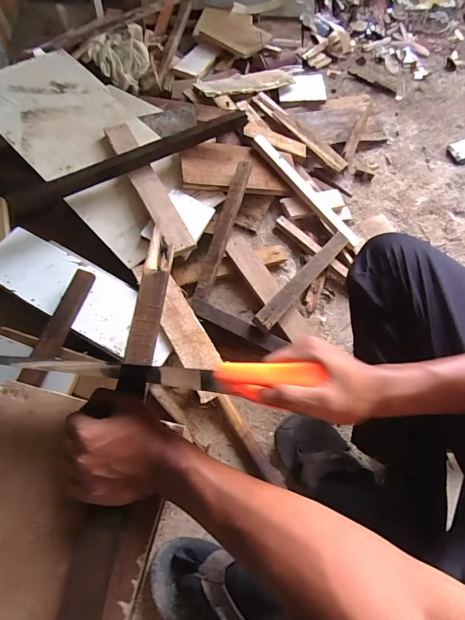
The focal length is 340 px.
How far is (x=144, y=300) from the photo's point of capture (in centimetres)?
44.5

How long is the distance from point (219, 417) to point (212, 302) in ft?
0.76

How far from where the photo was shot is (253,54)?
103.4 cm

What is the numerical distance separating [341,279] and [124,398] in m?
0.59

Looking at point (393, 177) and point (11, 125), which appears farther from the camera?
point (393, 177)

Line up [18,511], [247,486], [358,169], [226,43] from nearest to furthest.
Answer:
[247,486], [18,511], [358,169], [226,43]

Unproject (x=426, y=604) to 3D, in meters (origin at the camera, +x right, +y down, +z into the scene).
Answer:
(0.104, 0.158, 0.185)

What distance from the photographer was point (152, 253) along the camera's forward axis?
47.7cm

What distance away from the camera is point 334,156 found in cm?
90.6

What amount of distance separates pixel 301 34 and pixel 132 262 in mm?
1026

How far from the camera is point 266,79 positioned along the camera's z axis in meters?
0.97

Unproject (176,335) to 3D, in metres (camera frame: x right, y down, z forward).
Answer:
(-0.100, 0.046, 0.610)

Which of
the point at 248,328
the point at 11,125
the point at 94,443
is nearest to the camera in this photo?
the point at 94,443

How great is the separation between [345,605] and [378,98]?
128.5cm

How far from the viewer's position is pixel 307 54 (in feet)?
3.65

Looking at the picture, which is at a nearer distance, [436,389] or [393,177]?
[436,389]

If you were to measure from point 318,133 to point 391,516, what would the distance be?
89.3 cm

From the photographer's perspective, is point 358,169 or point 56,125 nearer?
point 56,125

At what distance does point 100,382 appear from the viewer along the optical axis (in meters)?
0.60

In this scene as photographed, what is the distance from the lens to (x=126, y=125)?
755mm

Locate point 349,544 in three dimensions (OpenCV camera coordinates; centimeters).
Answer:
(7.6, 15.2, 22.4)

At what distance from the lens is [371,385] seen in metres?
0.31

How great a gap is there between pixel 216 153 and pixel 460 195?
2.237ft
